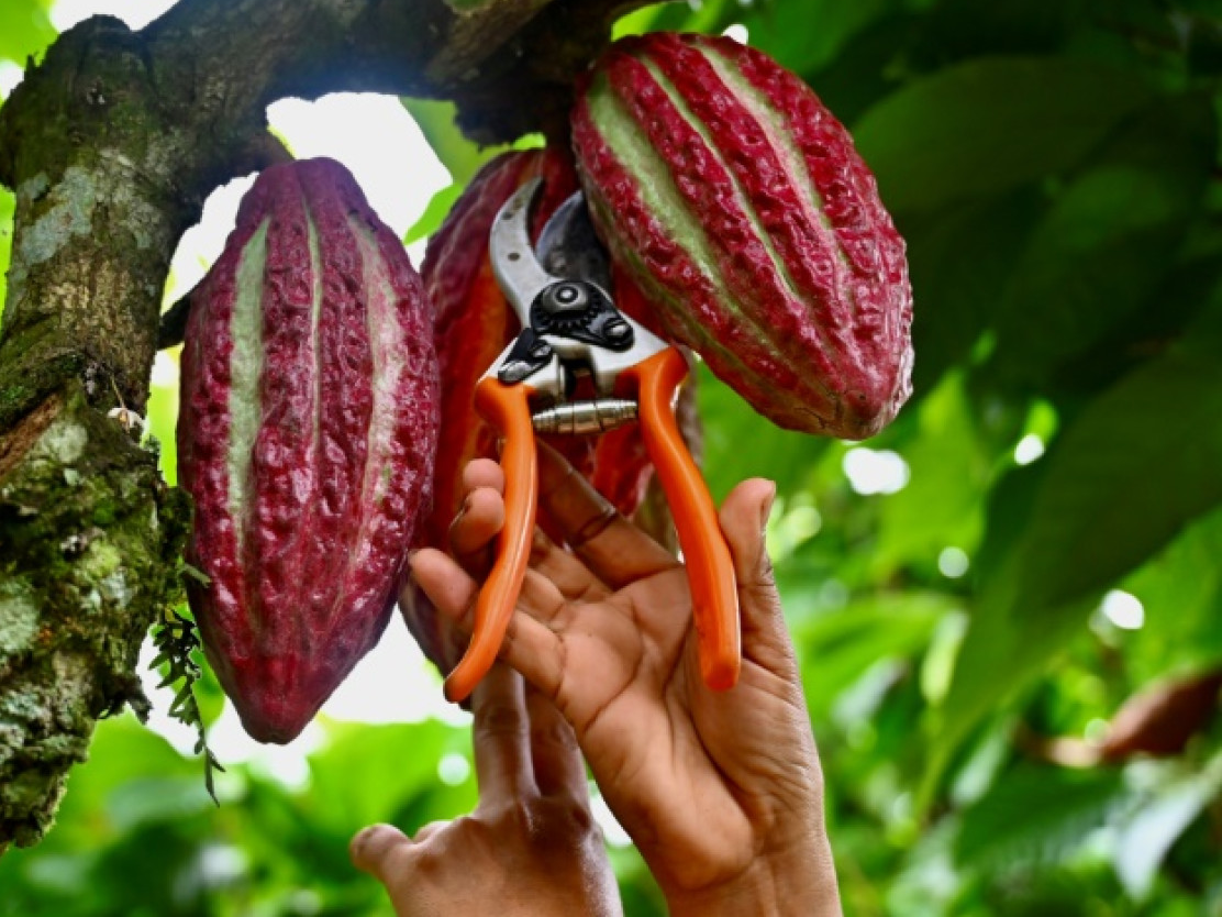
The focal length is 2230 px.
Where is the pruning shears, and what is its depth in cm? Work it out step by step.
Pixel: (553, 406)
Endpoints: (526, 185), (707, 685)
Size in the image = √((707 − 526)² + (685 − 185)²) = 532 px
Physical size ≈ 20.1 cm
Depth = focal length × physical size / size in the image = 2230 × 20.1 / 532 = 84.3 cm
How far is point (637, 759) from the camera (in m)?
0.85
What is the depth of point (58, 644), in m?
0.72
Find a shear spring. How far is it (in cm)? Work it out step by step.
Pixel: (585, 416)
Endpoints: (534, 422), (636, 410)
Size in the image = √((636 − 534)² + (422 − 410)²) = 103 px
Physical size ≈ 3.9 cm
Depth = focal length × physical size / size in the image = 2230 × 3.9 / 103 = 84.4 cm
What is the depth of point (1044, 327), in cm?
121.7
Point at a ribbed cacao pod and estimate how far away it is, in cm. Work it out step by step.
Pixel: (303, 440)
Endpoints: (286, 738), (322, 161)
Size in the image = √((322 − 286)² + (738 − 161)²) = 578 px
Physical size ≈ 20.8 cm
Depth = focal length × physical size / size in the image = 2230 × 20.8 / 578 = 80.2 cm
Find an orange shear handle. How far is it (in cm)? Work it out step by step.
Pixel: (690, 519)
Endpoints: (654, 356), (732, 684)
Size in the image = √((732 − 654)² + (684 − 356)²) = 337 px
Physical size ≈ 12.4 cm
Depth = focal length × physical size / size in the image = 2230 × 12.4 / 337 = 82.1 cm
